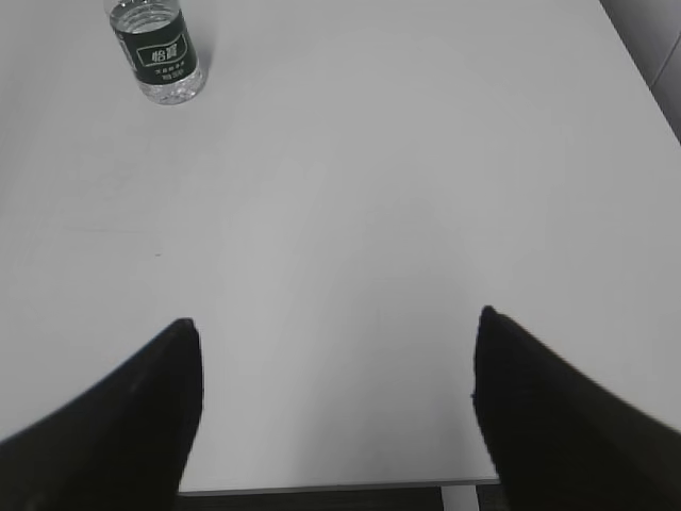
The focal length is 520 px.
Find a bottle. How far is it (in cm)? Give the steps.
Pixel: (159, 48)
Edges: (126, 59), (188, 33)
Span in pixels = √((188 - 126)² + (59 - 33)²) = 67 px
True span ≈ 5.8 cm
Distance = focal length × true span / span in pixels = 520 × 5.8 / 67 = 45.0 cm
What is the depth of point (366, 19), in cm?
56.4
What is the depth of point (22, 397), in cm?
33.4
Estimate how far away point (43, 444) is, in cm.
7.2
